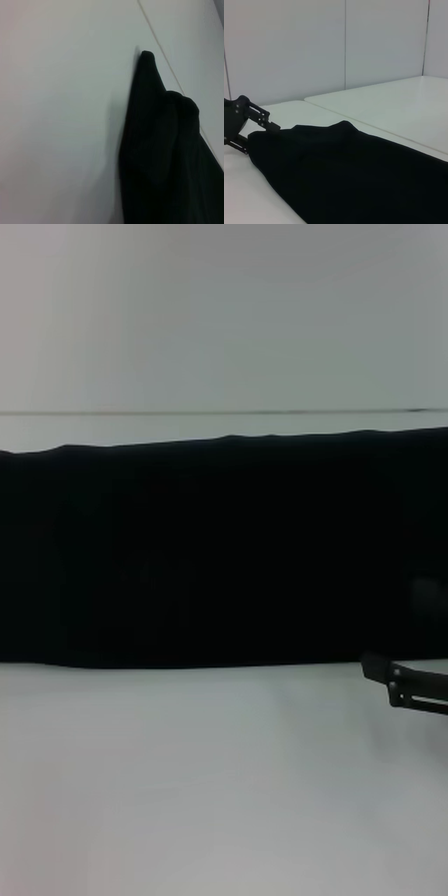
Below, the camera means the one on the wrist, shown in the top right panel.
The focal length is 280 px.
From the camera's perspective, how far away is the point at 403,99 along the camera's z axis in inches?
32.73

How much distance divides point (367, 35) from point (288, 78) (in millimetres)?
323

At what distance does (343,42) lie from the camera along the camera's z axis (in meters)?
0.93

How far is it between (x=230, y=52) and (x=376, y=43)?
0.51m

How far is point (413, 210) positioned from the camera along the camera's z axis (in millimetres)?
331

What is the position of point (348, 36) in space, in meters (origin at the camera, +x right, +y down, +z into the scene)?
(0.039, -0.247, 0.929)

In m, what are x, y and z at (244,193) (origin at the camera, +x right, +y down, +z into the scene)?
(-0.122, 0.109, 0.376)

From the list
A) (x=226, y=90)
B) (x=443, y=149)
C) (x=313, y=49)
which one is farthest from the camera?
(x=313, y=49)

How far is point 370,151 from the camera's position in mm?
487

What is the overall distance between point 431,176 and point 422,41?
33.41 inches

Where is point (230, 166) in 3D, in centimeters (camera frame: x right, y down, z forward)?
(-16.9, 8.7, 44.9)

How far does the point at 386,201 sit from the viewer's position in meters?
0.35

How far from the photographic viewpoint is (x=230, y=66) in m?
0.74

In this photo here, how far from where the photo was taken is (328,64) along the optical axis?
3.005ft

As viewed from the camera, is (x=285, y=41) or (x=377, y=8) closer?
(x=285, y=41)

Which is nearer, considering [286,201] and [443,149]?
[286,201]

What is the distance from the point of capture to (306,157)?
46.1 centimetres

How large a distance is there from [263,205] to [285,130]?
0.24 metres

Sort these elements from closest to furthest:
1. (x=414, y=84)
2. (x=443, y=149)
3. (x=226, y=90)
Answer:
(x=443, y=149) → (x=226, y=90) → (x=414, y=84)

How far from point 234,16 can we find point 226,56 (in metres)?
0.10

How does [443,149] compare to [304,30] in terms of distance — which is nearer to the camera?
[443,149]

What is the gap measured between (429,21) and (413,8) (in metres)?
0.10

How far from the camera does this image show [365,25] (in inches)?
37.74
